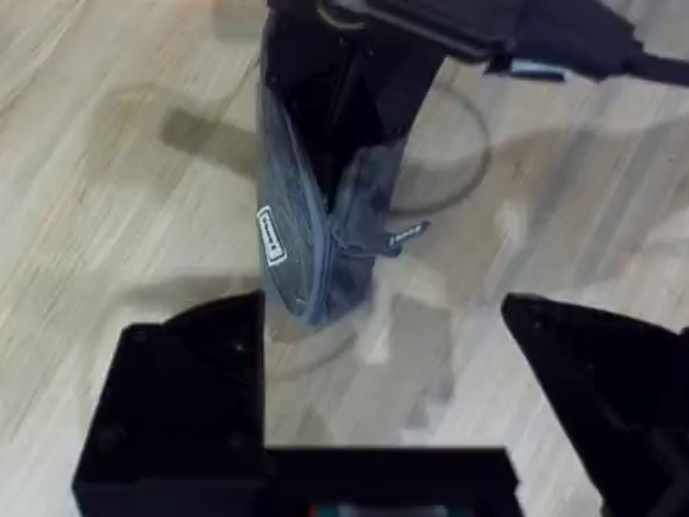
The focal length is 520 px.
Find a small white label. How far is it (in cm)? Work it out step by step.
Pixel: (276, 253)
Edges: (265, 207), (278, 263)
Apparent span = sqrt((278 - 265)**2 + (263 - 207)**2) = 57 px
Actual span ~ 3.7 cm
Depth = focal length * actual span / apparent span = 520 * 3.7 / 57 = 33.8 cm
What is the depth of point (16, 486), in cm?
35.5
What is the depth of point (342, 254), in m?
0.306
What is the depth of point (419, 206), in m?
0.390
